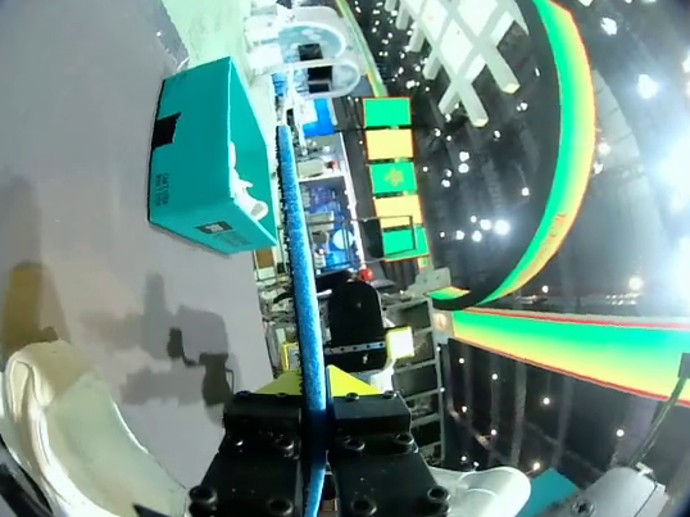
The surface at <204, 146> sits 0.33 m from the camera.
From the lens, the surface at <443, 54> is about 4.59 m away.
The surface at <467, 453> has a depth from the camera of 5.46 m.
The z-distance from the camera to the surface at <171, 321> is 0.34 m.
